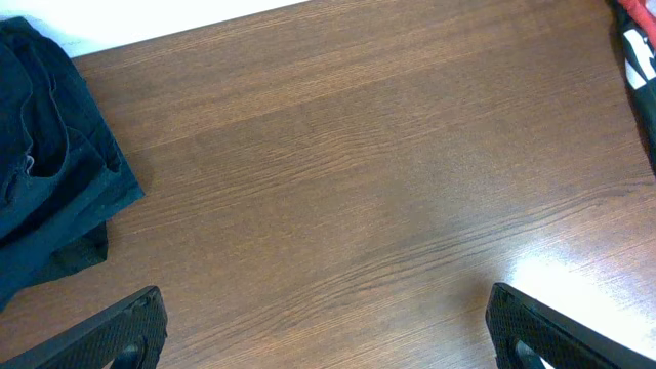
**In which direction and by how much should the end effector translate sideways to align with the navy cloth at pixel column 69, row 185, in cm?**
Probably 29.1 cm to the left.

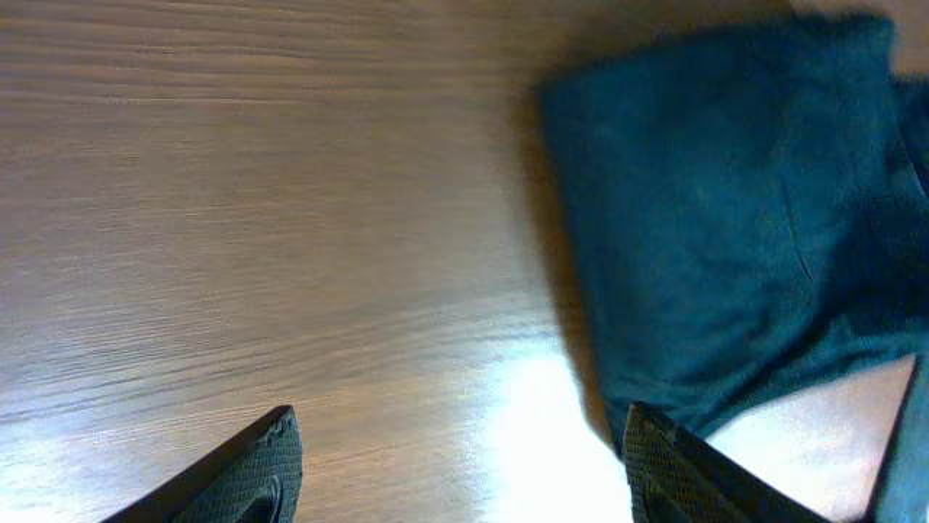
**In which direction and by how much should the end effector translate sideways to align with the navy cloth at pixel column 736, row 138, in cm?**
Probably 16.0 cm to the right.

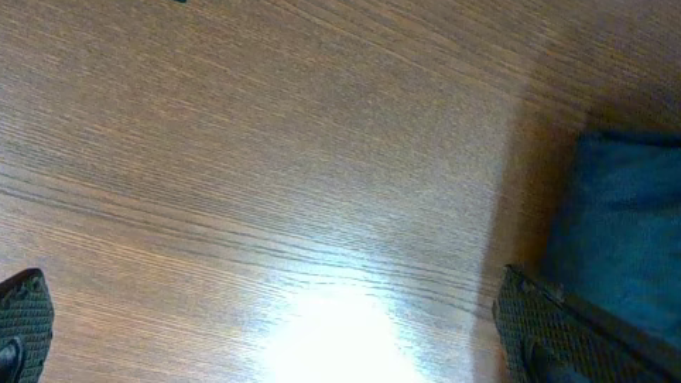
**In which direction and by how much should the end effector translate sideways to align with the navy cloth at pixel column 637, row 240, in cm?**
Probably 23.7 cm to the right.

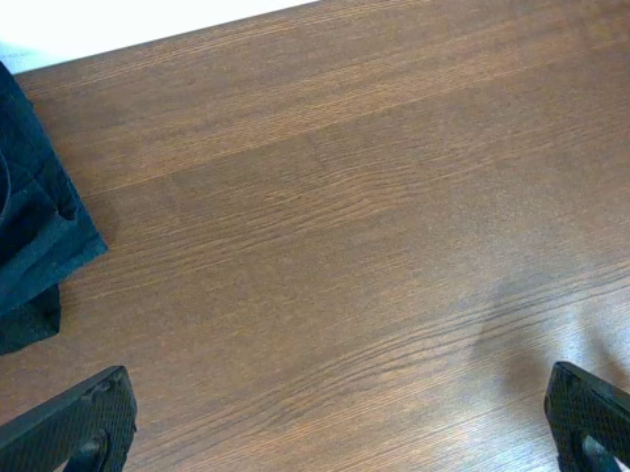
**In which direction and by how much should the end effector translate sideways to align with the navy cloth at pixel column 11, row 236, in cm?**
Probably 29.2 cm to the left.

